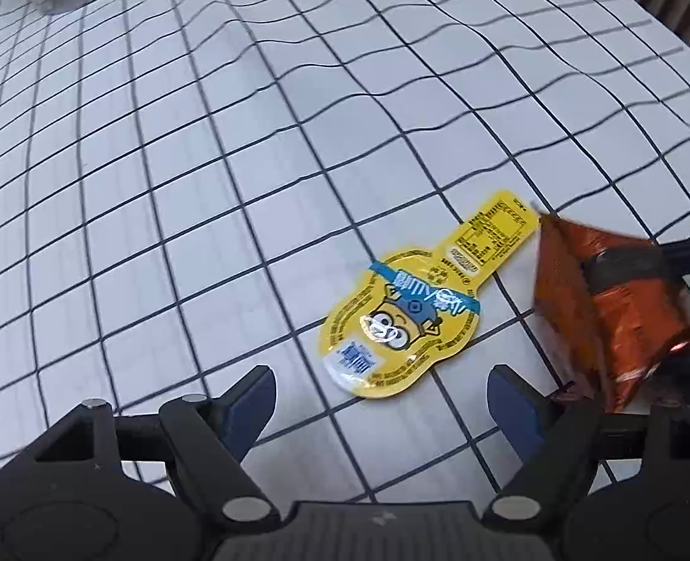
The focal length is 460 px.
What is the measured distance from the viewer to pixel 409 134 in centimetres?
23.7

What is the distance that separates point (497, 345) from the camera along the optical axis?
18.9cm

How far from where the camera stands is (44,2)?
0.349m

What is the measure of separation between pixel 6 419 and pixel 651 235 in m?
0.360

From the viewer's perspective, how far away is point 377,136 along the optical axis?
0.781 feet

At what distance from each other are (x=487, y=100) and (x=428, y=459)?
7.77 inches

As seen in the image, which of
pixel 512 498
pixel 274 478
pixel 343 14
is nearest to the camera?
pixel 512 498

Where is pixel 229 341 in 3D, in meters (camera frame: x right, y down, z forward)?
(-0.052, 0.027, 0.201)

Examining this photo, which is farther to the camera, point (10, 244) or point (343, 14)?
point (343, 14)

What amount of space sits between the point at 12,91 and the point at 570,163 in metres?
0.446

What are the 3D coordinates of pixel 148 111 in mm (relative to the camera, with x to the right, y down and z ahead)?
(-130, -108, 267)

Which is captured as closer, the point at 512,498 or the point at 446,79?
the point at 512,498

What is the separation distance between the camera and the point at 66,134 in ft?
0.883

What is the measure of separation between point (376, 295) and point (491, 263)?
53 mm

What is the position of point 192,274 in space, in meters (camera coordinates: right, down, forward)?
(-0.074, -0.002, 0.216)

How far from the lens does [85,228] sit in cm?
23.4

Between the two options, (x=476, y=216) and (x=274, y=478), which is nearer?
(x=274, y=478)

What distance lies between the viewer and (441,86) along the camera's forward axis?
251mm

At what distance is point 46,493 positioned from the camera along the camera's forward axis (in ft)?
0.182

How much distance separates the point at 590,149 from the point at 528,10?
140 mm

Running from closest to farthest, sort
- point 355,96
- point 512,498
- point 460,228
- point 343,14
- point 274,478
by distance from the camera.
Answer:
1. point 512,498
2. point 274,478
3. point 460,228
4. point 355,96
5. point 343,14

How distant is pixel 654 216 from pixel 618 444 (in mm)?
179

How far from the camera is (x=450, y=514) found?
5.8cm
